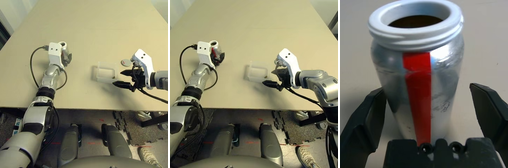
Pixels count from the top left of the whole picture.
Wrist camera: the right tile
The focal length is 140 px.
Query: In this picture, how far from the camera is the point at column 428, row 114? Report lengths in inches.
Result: ~3.5in
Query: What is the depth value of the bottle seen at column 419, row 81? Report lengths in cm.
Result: ~7.1cm
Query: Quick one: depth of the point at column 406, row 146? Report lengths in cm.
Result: ~6.1cm
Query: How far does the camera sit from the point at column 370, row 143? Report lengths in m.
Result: ~0.081m
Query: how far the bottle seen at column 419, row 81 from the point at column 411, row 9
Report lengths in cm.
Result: ~4.7cm
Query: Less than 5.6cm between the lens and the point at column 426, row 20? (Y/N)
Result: N
